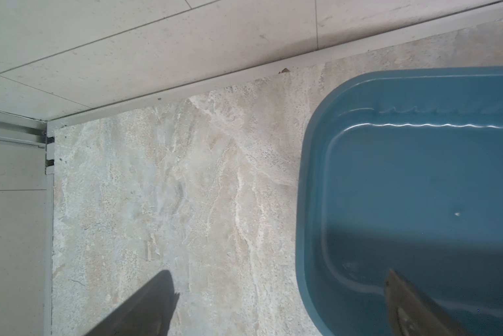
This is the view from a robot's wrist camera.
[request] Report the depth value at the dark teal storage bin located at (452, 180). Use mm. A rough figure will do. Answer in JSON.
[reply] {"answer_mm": 177}
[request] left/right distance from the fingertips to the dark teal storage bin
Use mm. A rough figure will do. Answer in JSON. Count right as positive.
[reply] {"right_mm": 135}
